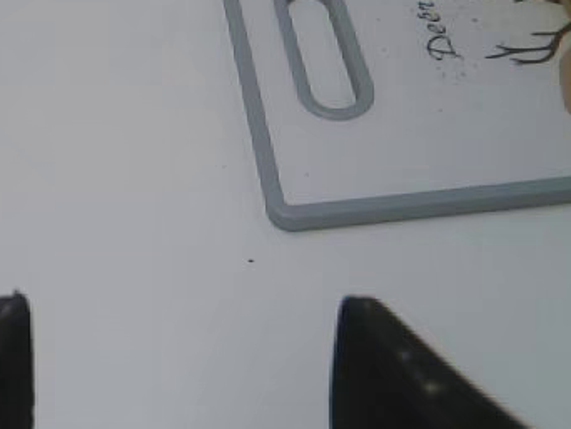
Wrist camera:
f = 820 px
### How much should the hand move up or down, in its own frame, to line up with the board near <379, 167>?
Down by 0.083 meters.

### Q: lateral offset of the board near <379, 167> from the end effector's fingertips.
Right by 0.102 meters.

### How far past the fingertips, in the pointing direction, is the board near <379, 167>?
About 0.276 meters.

